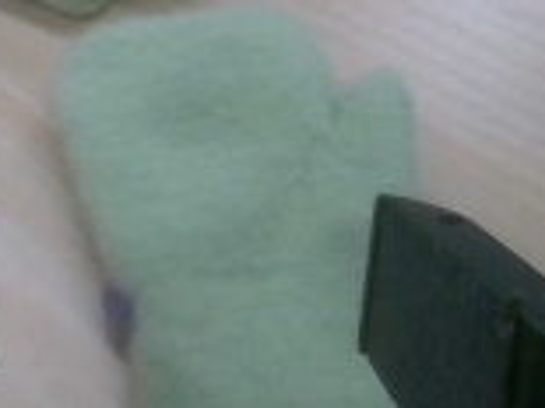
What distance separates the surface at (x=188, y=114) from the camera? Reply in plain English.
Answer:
It's about 175 mm away.
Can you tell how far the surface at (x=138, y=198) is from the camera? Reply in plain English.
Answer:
Roughly 164 mm.
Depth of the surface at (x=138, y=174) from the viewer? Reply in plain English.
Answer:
Roughly 167 mm from the viewpoint.
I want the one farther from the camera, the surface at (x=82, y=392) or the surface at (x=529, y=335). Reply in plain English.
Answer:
I think the surface at (x=82, y=392).
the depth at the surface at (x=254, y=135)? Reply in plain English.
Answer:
Roughly 173 mm.
